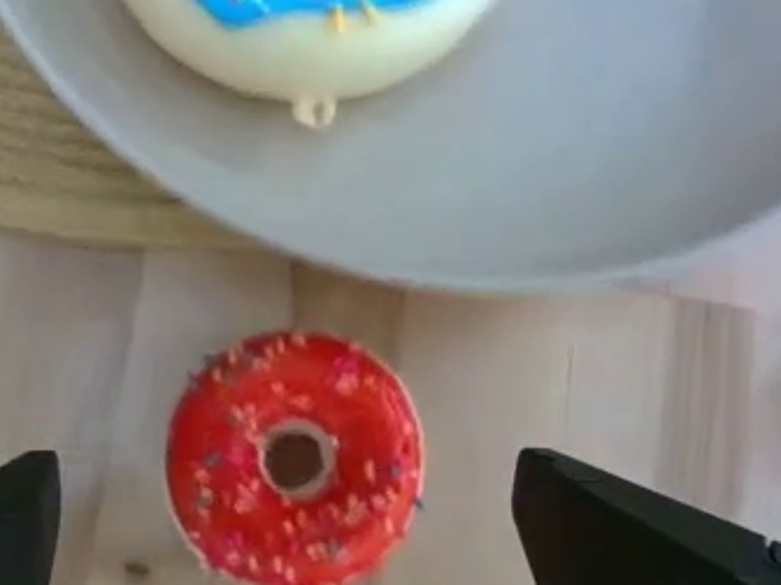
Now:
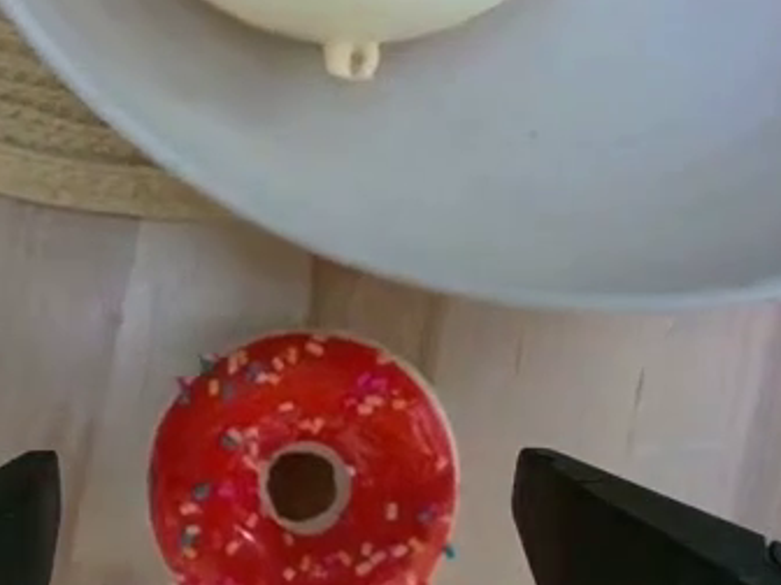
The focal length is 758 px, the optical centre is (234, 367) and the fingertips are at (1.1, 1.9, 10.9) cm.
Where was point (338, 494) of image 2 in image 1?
[324, 463]
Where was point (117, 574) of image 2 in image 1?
[137, 551]
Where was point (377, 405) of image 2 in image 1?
[352, 381]
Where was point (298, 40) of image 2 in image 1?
[272, 100]
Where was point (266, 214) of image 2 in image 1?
[258, 226]
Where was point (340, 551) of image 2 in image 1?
[329, 504]
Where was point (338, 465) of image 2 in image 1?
[322, 439]
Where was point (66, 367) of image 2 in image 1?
[87, 376]
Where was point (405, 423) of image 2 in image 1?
[375, 396]
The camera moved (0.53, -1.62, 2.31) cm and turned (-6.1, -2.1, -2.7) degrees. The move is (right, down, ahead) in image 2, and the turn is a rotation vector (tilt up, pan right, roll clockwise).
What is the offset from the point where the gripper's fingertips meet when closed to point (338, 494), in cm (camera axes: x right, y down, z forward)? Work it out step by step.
In image 1: (324, 463)
Lens distortion: small
Without the rotation = (324, 463) rotated by (6.1, 2.1, 2.7) degrees = (349, 387)
Disparity in y = 387 - 494 = -107 px
Pixels from centre = 387 - 367 = 20 px
Depth = (focal length * move down - pixels from centre * move ahead) / disparity = (758 * (-1.62) - 20 * 2.31) / (-107) = (-1227.96 - 46.2) / (-107) = -1274.16 / (-107) = 11.9 cm
Right of the camera = (x - centre x) * depth / focal length = (338 - 234) * 11.9 / 758 = 1.6 cm
Down from the camera = (y - centre y) * depth / focal length = (494 - 367) * 11.9 / 758 = 2.0 cm
From the fingertips = (right, down, depth) - fingertips = (1.6, 2.0, 11.9) - (1.1, 1.9, 10.9) = (0.5, 0.1, 1.0) cm
Between the fingers? maybe
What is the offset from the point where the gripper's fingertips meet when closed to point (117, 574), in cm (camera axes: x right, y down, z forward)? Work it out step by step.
In image 1: (137, 551)
Lens distortion: small
Without the rotation = (137, 551) rotated by (6.1, 2.1, 2.7) degrees = (160, 463)
Disparity in y = 463 - 574 = -111 px
Pixels from centre = 463 - 367 = 96 px
Depth = (focal length * move down - pixels from centre * move ahead) / disparity = (758 * (-1.62) - 96 * 2.31) / (-111) = (-1227.96 - 221.76) / (-111) = -1449.72 / (-111) = 13.1 cm
Right of the camera = (x - centre x) * depth / focal length = (117 - 234) * 13.1 / 758 = -2.0 cm
Down from the camera = (y - centre y) * depth / focal length = (574 - 367) * 13.1 / 758 = 3.6 cm
From the fingertips = (right, down, depth) - fingertips = (-2.0, 3.6, 13.1) - (1.1, 1.9, 10.9) = (-3.1, 1.7, 2.2) cm
Between the fingers? no
